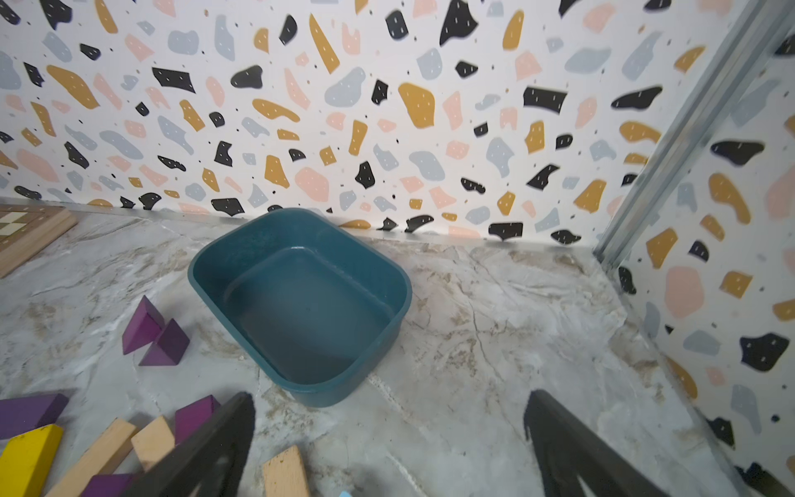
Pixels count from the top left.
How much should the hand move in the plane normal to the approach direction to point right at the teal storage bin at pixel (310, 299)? 11.0 centimetres to the left / 13.4 centimetres down
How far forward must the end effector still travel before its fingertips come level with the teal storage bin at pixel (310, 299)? 23.6 centimetres
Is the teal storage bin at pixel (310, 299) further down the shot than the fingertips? no
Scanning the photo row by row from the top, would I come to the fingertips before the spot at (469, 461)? yes
